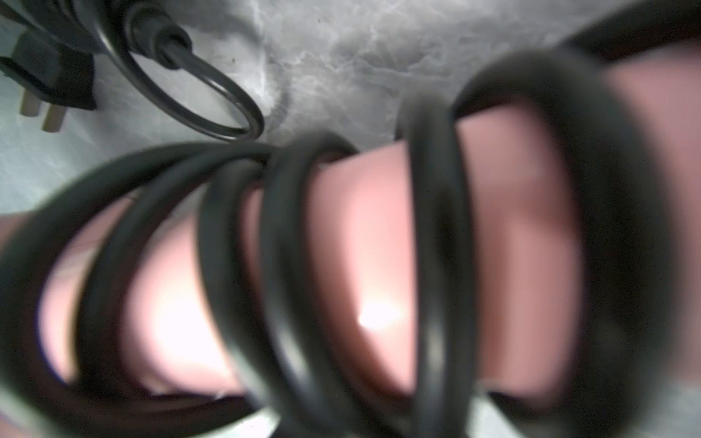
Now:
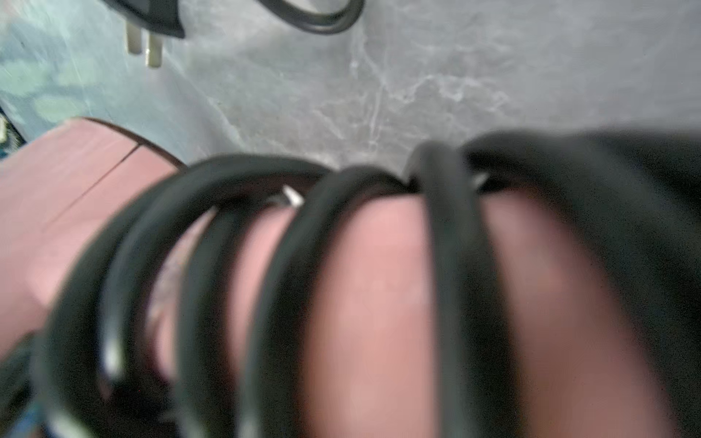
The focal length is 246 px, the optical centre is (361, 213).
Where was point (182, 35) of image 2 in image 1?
[92, 107]
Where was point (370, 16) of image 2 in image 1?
[270, 134]
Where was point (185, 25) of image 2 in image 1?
[98, 99]
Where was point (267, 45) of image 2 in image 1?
[181, 134]
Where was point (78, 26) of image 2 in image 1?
out of view
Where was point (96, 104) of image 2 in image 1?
out of view
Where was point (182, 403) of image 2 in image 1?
on the gripper
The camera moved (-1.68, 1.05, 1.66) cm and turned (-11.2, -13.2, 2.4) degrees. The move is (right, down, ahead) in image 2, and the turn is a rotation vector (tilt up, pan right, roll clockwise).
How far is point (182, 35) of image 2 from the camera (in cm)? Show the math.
In image 1: (92, 107)
Lens distortion: small, but non-square pixels can throw off triangulation
Depth ≈ 11.1 cm
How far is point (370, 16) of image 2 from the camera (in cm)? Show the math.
In image 1: (270, 134)
Lens distortion: small, but non-square pixels can throw off triangulation
Depth ≈ 7.3 cm
